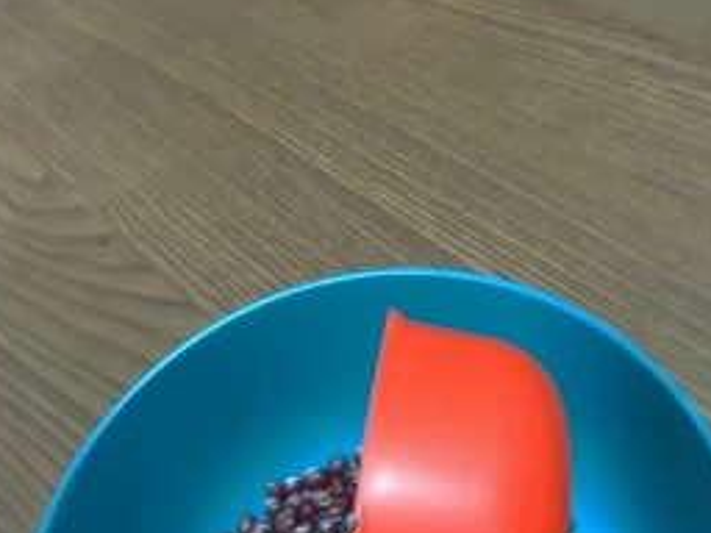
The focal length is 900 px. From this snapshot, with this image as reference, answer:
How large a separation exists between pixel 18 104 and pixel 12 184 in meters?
0.070

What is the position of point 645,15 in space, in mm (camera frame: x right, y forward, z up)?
(142, 442, 123)

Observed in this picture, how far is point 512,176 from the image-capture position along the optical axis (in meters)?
0.407

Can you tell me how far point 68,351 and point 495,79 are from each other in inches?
9.50

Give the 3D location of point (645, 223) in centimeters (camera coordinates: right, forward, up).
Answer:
(12.0, 37.4, 1.8)

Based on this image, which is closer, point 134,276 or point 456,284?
point 456,284

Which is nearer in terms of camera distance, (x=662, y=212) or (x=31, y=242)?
(x=662, y=212)

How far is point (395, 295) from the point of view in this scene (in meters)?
0.250

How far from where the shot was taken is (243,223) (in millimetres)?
422

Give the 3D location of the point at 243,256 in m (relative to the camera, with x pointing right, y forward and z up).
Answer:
(-0.051, 0.409, 0.004)

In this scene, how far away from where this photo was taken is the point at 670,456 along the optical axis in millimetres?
213

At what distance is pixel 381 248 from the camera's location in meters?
0.395

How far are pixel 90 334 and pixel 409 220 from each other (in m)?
0.150

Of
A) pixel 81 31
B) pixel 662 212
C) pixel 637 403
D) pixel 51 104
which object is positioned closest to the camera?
pixel 637 403

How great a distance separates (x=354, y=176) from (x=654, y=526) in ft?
0.786

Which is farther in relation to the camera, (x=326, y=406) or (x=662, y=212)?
(x=662, y=212)

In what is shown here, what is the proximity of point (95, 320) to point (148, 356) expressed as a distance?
3.6cm

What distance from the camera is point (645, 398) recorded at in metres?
0.216

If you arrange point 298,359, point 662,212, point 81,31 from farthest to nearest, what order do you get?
1. point 81,31
2. point 662,212
3. point 298,359

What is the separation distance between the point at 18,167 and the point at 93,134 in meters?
0.043

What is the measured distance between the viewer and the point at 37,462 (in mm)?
360

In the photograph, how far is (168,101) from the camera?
19.42 inches

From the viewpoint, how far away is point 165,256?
0.419 m
